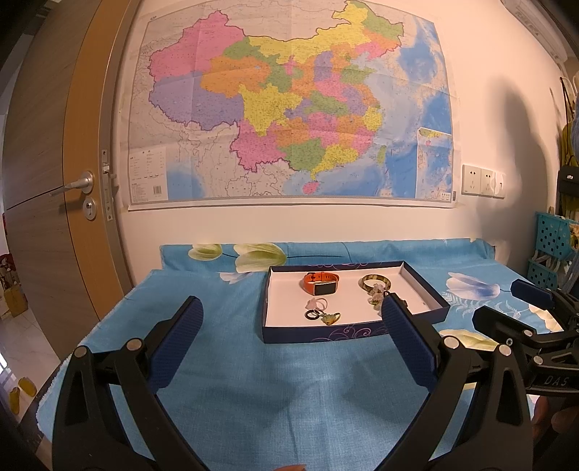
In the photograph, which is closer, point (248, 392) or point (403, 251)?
point (248, 392)

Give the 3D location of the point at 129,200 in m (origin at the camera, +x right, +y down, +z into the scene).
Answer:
(-0.455, -0.092, 0.500)

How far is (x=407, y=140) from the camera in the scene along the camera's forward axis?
18.46 inches

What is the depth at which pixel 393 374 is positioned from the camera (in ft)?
0.70

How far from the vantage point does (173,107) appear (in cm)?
43.5

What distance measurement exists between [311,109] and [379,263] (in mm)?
376

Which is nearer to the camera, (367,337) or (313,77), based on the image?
(367,337)

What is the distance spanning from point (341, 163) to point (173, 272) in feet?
1.52

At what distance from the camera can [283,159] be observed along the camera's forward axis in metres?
0.48

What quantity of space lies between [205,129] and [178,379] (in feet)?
1.63

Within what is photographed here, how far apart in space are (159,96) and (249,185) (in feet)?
1.17

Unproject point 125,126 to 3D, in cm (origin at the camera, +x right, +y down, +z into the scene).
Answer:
(-46.1, -29.9, 43.8)

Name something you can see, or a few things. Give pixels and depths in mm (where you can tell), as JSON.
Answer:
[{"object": "wooden door", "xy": [54, 200]}, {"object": "yellow-green pendant", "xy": [330, 319], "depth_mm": 318}, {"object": "large map", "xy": [290, 108], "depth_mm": 446}, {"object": "green bangle", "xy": [374, 280]}, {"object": "orange watch", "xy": [322, 282]}]

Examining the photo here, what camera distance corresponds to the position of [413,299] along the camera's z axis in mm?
361

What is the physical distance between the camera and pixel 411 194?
1.675 feet

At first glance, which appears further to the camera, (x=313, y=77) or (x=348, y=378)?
(x=313, y=77)

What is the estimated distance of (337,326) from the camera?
10.73 inches

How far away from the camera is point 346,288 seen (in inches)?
16.24
